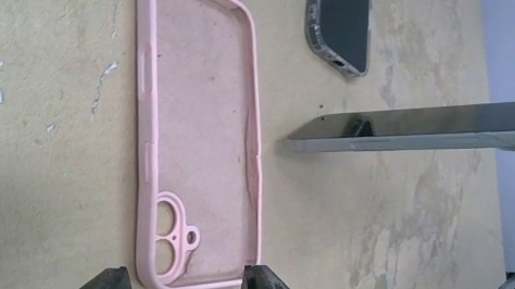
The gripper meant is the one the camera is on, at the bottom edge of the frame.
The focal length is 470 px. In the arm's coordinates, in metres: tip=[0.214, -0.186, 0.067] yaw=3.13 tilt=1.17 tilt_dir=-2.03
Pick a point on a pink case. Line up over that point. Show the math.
Pink case: pixel (200, 172)
Going straight down, the gripper lands at: (89, 274)
Error right in the image ≈ 0.059 m
Error up in the image ≈ 0.051 m
Image right, in the arm's axes = (cos(yaw), sin(yaw)) = (cos(3.13), sin(3.13)) = (-1.000, 0.012)
Image up, in the arm's axes = (-sin(yaw), cos(yaw)) = (-0.012, -1.000)
Move = error right · image right + error up · image up = 0.059 · (-1.000, 0.012) + 0.051 · (-0.012, -1.000) = (-0.060, -0.050) m
New position = tip + move = (0.214, -0.186) + (-0.060, -0.050) = (0.154, -0.236) m
Distance to move = √((-0.060)² + (-0.050)²) = 0.078 m
Lined up before moving (within 0.02 m)? 0.078 ≥ 0.02, so no
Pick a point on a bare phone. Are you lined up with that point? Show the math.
Bare phone: pixel (338, 9)
Going straight down, the gripper lands at: (89, 274)
Error right in the image ≈ 0.183 m
Error up in the image ≈ 0.186 m
Image right, in the arm's axes = (cos(yaw), sin(yaw)) = (cos(3.13), sin(3.13)) = (-1.000, 0.012)
Image up, in the arm's axes = (-sin(yaw), cos(yaw)) = (-0.012, -1.000)
Move = error right · image right + error up · image up = 0.183 · (-1.000, 0.012) + 0.186 · (-0.012, -1.000) = (-0.185, -0.184) m
New position = tip + move = (0.214, -0.186) + (-0.185, -0.184) = (0.029, -0.370) m
Distance to move = √((-0.185)² + (-0.184)²) = 0.261 m
Lined up (within 0.02 m)? 0.261 ≥ 0.02, so no
